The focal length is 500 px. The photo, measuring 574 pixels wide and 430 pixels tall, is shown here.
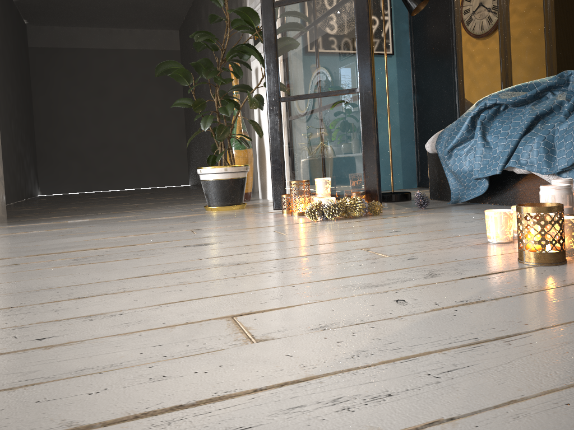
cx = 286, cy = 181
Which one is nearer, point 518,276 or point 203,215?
point 518,276

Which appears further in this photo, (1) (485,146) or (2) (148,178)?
(2) (148,178)

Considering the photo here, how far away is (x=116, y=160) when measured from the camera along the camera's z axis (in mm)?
9223

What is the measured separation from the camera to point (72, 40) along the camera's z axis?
8.94m

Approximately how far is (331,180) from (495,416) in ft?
7.56

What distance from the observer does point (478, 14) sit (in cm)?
387

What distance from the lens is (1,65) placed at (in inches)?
246

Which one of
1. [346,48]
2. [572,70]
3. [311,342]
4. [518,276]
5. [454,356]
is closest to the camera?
[454,356]

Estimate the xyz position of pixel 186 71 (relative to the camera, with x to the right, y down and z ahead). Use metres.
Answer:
(-0.65, -0.71, 3.24)

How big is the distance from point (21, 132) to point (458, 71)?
6.35 metres

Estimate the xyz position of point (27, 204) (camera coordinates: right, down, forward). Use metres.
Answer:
(-3.05, 0.27, 5.84)

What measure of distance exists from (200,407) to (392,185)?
2774mm

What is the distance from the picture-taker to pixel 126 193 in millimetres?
7445

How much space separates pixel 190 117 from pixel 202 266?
784 centimetres

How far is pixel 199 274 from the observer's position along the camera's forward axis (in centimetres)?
131

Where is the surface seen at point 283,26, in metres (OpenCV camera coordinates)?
(-0.02, -0.90, 2.87)

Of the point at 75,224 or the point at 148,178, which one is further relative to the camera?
the point at 148,178

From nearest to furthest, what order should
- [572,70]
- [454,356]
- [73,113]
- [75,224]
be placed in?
[454,356], [572,70], [75,224], [73,113]

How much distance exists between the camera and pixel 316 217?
232cm

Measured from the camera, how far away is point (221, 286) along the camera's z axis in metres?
1.15

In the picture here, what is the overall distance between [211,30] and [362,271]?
6.17 metres

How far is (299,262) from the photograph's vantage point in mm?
1390

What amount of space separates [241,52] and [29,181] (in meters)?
5.91
